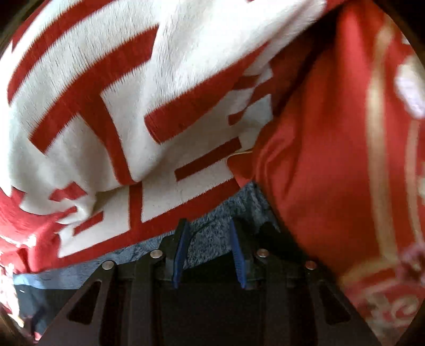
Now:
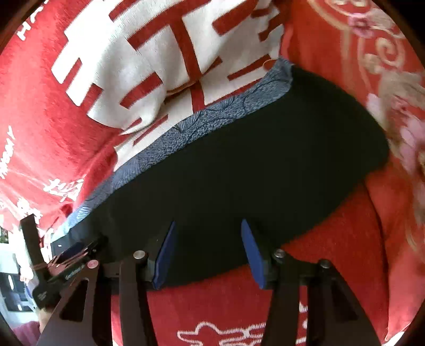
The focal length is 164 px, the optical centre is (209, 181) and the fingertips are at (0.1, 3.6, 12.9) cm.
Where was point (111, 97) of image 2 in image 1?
[36, 196]
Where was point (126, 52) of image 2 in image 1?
[34, 155]
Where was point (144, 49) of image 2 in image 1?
[53, 153]
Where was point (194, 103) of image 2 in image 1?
[131, 211]
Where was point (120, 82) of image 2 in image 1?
[39, 183]
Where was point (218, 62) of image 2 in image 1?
[162, 163]
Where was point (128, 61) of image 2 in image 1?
[40, 164]
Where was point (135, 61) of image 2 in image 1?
[46, 164]
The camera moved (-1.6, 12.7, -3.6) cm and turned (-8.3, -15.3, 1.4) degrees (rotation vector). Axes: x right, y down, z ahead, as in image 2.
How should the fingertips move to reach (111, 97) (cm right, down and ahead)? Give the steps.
In image 1: (36, 196)
Lens distortion: too large to triangulate
Depth by eye ≈ 19.2 cm
Right of the camera ≈ -14.9 cm
Down from the camera ≈ -12.7 cm
From the fingertips = (right, down, depth) - fingertips = (-14.9, -12.7, 19.2) - (0.1, 3.6, 12.9) = (-15.0, -16.3, 6.3) cm
Is that point where the fingertips would close? no
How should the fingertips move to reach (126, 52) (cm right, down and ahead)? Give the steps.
In image 1: (34, 155)
Lens distortion: too large to triangulate
Depth by eye ≈ 13.6 cm
Right of the camera ≈ -10.4 cm
Down from the camera ≈ -16.1 cm
From the fingertips = (right, down, depth) - fingertips = (-10.4, -16.1, 13.6) - (0.1, 3.6, 12.9) = (-10.5, -19.7, 0.7) cm
Is that point where the fingertips would close? no
